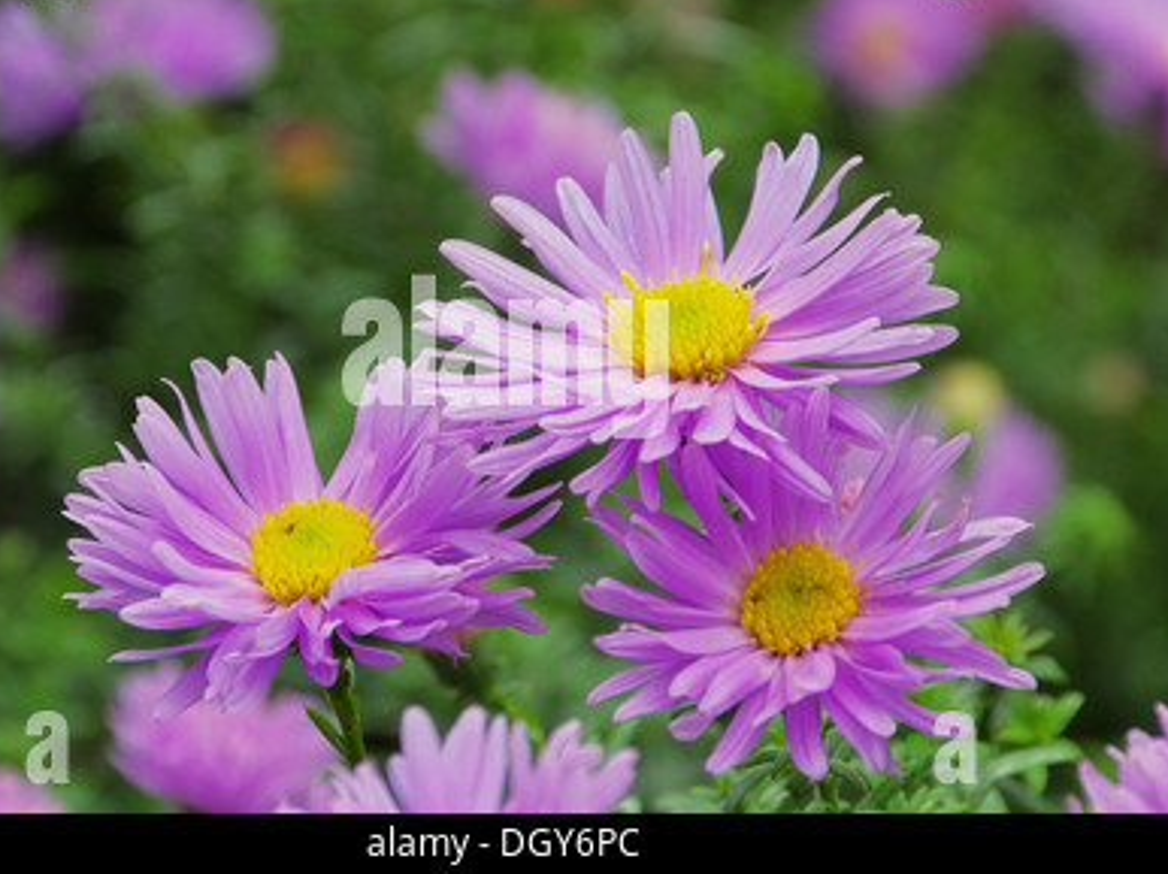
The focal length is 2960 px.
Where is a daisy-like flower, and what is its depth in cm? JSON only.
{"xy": [682, 319], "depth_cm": 23.6}
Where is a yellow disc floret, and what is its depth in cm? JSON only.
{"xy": [685, 328], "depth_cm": 23.5}
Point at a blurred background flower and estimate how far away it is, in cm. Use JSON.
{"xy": [216, 748], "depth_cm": 28.6}
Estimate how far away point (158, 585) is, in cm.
22.4
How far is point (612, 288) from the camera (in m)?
0.245
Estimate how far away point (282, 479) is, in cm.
23.9
